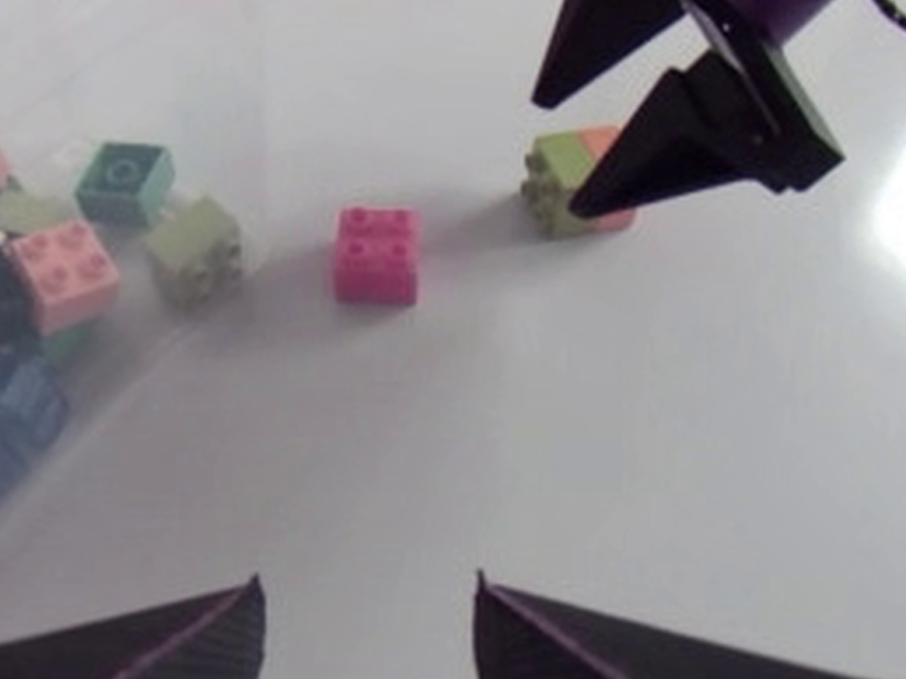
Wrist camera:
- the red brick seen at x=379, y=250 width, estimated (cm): 3.2
